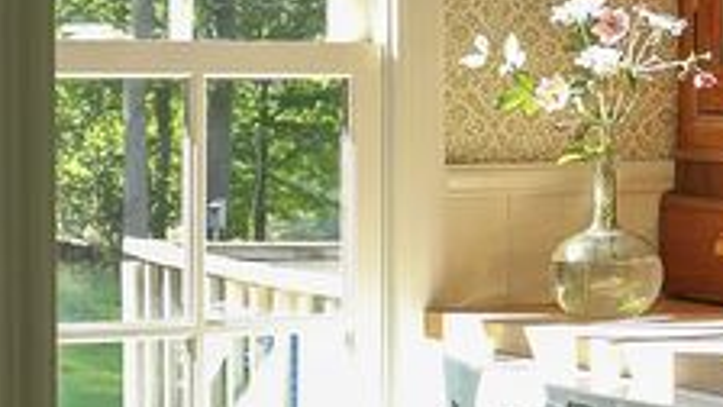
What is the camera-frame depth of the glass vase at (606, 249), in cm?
386.1
